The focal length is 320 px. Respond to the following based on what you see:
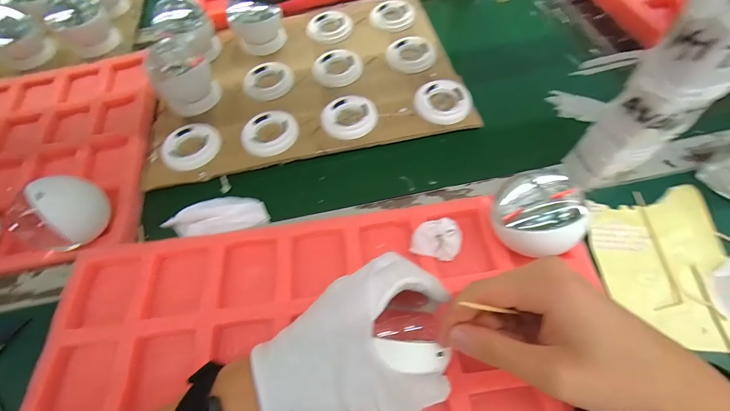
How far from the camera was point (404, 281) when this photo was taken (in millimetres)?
234

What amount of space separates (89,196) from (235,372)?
0.868ft

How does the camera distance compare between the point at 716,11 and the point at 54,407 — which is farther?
the point at 54,407

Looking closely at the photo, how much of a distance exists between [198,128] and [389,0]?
0.381 metres

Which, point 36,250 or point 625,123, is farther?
point 36,250

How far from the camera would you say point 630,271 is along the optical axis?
0.318 meters

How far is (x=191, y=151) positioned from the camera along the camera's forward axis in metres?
0.415

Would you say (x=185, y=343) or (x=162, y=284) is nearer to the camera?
(x=185, y=343)

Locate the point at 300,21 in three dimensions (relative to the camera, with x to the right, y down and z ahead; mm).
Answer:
(-109, -312, 551)

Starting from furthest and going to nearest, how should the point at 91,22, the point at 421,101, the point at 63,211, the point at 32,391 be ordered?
1. the point at 91,22
2. the point at 421,101
3. the point at 63,211
4. the point at 32,391

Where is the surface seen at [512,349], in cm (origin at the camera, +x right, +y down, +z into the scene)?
(8.7, 8.5, 19.1)

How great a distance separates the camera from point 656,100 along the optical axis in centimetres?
26.3

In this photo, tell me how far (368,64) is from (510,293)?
392mm

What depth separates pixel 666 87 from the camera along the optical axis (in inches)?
10.10

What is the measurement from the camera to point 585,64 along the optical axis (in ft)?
0.978

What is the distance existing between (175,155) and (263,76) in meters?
0.166

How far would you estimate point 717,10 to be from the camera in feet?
0.667

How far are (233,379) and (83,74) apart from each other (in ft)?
1.764

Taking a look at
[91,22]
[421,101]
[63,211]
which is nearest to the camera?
[63,211]

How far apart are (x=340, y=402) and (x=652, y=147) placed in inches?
13.80

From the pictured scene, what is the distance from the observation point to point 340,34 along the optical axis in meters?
0.521

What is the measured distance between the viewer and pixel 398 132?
424 mm

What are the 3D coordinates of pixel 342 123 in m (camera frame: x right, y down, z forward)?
(-0.030, -0.107, 0.425)
